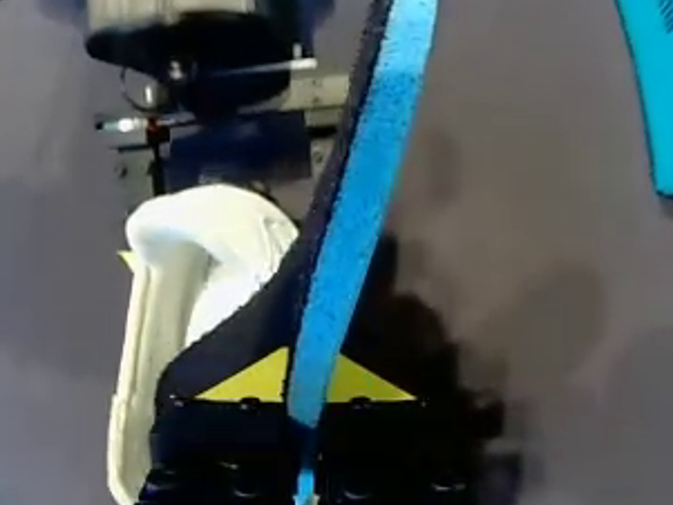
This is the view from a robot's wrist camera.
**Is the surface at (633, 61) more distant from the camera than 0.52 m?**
no

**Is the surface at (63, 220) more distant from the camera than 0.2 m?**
yes

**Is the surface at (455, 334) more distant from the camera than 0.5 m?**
no

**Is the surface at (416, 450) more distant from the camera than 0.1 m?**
no

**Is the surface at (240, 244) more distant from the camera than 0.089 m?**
yes

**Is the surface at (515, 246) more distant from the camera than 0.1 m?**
yes

